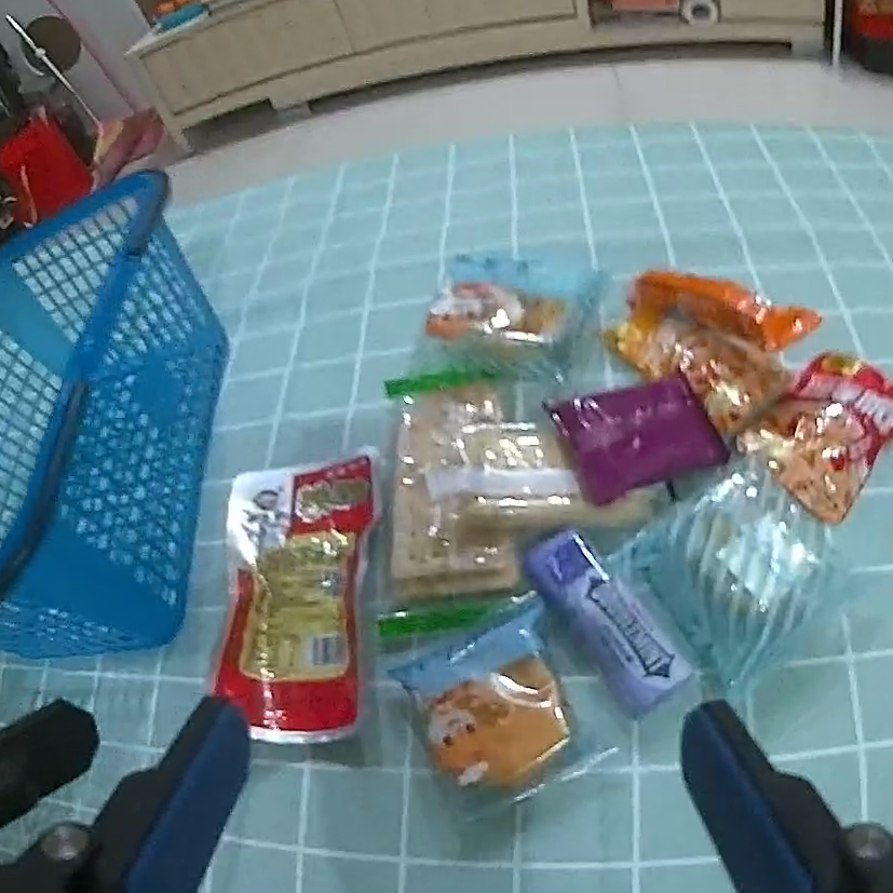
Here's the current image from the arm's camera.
If the cracker pack shifted slightly left in the frame, would the horizontal distance between the cracker pack and the purple bar shrink?
A. yes
B. no
B.
If the cracker pack were shoved straight toward the purple bar, which way would it slide in the camera's view, left or right?
A. left
B. right
B.
In standard image coordinates, where y grows downward, which of the orange bun packet at pixel x=496, y=717 or the cracker pack has the smaller y value?
A. the orange bun packet
B. the cracker pack
B.
